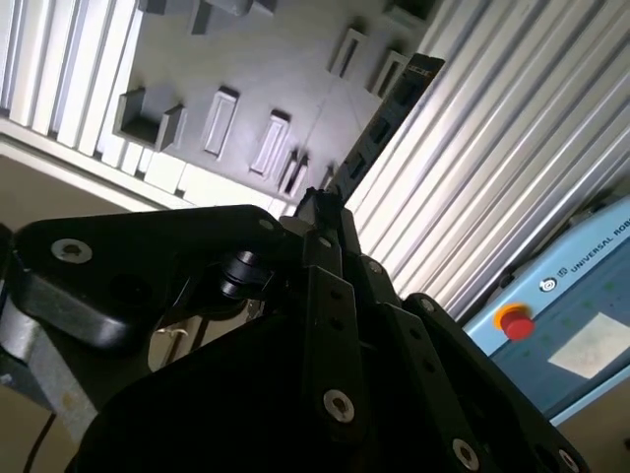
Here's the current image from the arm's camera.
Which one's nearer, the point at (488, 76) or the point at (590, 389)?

The point at (488, 76)

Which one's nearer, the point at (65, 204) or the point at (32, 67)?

The point at (32, 67)

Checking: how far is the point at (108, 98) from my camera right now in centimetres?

Approximately 33.3 cm

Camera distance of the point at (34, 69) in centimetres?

Approximately 32.1 cm

